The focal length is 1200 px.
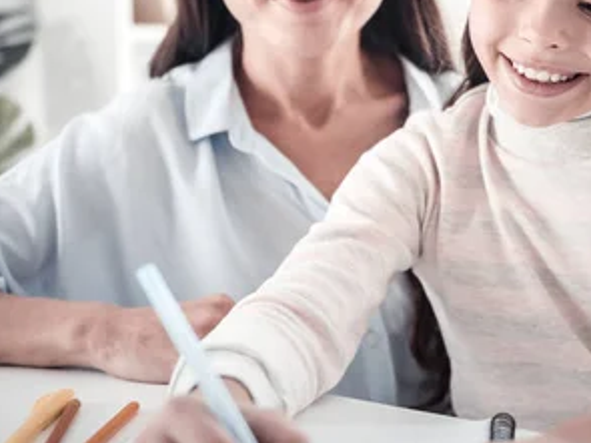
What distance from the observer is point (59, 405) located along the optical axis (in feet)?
2.70

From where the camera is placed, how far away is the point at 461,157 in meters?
0.96

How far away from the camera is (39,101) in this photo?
2559mm

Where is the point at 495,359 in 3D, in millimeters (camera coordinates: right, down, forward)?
(158, 109, 940)

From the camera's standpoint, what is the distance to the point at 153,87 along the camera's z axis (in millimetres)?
1338

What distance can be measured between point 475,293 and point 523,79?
193 mm

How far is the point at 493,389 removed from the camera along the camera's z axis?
37.1 inches

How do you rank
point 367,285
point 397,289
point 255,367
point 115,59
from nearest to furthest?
point 255,367, point 367,285, point 397,289, point 115,59

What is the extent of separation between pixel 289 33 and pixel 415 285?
0.30 m

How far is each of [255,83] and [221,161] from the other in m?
0.11

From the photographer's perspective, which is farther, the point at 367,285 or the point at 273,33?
the point at 273,33

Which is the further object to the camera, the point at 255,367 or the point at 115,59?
the point at 115,59

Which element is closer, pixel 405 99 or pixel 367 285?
pixel 367 285

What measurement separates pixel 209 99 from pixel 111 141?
0.11m

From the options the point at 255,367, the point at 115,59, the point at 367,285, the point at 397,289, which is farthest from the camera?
the point at 115,59

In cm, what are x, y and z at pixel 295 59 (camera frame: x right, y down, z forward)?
(0, -18, 129)

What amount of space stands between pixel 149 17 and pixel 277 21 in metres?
1.26

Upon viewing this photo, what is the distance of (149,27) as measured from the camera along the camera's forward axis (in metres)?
2.40

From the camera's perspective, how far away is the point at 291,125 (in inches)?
52.2

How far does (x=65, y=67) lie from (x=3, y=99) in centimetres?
21

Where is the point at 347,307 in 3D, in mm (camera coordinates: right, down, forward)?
(38, 62, 865)

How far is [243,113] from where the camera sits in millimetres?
1271

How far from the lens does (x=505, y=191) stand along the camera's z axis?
930mm
